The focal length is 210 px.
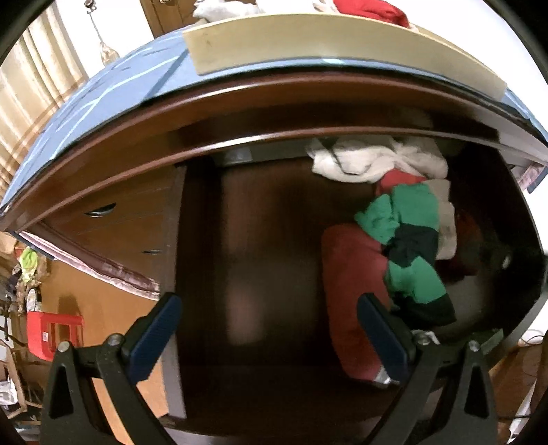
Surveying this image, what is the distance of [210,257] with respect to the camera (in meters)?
0.191

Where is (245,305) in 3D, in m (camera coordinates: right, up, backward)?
(-0.026, -0.075, -0.180)

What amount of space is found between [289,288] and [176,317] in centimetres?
11.2

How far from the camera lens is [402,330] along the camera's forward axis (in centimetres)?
6.8

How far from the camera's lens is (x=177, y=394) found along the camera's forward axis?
0.086 metres

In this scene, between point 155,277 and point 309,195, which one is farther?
point 155,277

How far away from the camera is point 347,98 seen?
0.103 metres

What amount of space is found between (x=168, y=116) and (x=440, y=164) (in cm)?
25.5

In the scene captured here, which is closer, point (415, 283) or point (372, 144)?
point (415, 283)

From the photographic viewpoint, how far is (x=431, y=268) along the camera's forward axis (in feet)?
0.441

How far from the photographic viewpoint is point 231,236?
213mm

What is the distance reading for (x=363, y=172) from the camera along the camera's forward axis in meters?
0.196

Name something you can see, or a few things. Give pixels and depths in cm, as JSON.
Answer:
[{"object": "drawer", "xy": [260, 239], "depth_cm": 20.9}, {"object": "underwear", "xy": [409, 247], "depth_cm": 14.2}]

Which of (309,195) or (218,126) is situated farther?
(309,195)

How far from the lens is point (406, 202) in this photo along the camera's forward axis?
0.154m

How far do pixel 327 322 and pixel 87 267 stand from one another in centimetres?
52.8

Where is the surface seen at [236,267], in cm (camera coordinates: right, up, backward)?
(-3.6, -4.3, -19.7)

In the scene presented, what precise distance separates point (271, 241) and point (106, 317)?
117.5 centimetres
